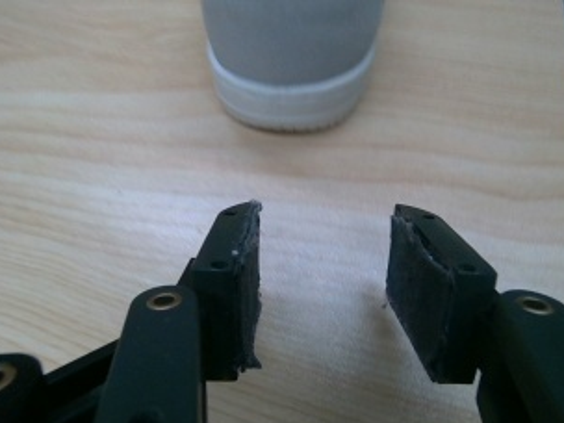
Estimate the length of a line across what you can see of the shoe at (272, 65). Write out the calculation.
True size ≈ 5.4 cm
Edges: (212, 65), (370, 65)
Apparent size = 370 - 212 = 158 px
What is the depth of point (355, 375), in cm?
10.8
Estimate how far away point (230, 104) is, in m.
0.144
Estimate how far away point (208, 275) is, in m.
0.071
